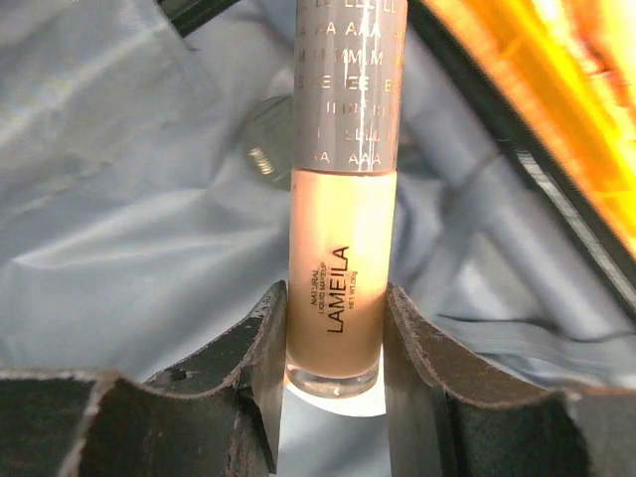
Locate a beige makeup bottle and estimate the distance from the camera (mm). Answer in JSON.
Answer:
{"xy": [340, 269], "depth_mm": 119}

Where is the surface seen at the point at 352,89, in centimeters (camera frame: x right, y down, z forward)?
(0.9, -3.8, 10.9)

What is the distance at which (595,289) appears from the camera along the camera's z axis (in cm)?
20.9

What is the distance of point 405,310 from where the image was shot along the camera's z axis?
4.55 inches

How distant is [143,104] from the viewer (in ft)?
0.810

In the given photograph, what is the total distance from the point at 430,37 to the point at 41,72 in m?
0.189

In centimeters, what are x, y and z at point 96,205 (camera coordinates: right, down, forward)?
(-14.5, -2.2, 28.9)

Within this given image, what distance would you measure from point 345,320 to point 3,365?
305 millimetres

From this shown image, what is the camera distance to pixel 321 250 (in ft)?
0.391

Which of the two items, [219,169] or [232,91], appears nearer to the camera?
[232,91]

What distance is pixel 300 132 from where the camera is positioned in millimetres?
118

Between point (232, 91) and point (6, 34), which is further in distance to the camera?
point (232, 91)

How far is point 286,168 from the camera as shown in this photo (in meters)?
0.295

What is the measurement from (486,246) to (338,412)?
15.1cm

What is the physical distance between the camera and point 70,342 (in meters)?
0.310

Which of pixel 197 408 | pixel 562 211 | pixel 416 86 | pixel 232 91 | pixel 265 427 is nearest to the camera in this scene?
pixel 197 408

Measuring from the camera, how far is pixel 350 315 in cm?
12.2

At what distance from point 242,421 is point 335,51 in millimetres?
87
